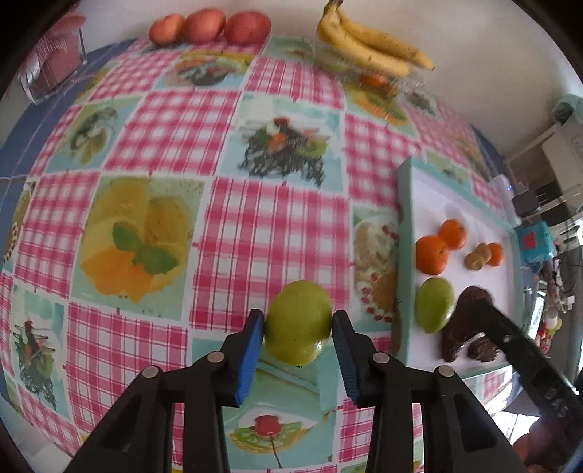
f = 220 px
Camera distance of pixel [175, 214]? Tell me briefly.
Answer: The camera is separated from pixel [175, 214] by 16.0 cm.
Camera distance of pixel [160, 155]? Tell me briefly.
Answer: The camera is separated from pixel [160, 155] by 16.7 cm.
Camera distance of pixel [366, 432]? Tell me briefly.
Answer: The camera is separated from pixel [366, 432] by 15.1 cm.
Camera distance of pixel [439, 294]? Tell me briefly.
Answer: The camera is separated from pixel [439, 294] by 16.6 cm.
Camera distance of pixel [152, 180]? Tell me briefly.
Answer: The camera is separated from pixel [152, 180] by 16.0 cm.
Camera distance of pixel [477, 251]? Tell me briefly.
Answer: The camera is separated from pixel [477, 251] by 23.1 cm.
